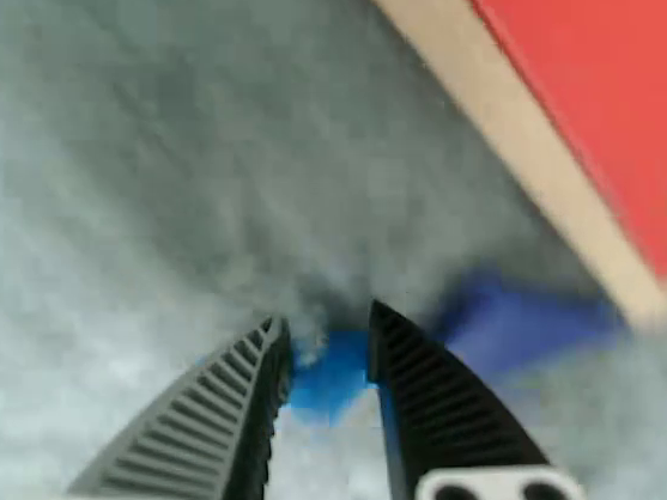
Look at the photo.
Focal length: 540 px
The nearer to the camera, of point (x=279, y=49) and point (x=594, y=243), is point (x=279, y=49).
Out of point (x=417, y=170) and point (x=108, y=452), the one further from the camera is point (x=417, y=170).
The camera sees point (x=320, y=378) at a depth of 133 mm.
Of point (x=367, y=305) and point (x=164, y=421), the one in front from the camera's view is point (x=164, y=421).
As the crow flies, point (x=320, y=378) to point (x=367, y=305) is 21 mm.
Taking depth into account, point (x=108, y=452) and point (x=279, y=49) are 70 mm apart.
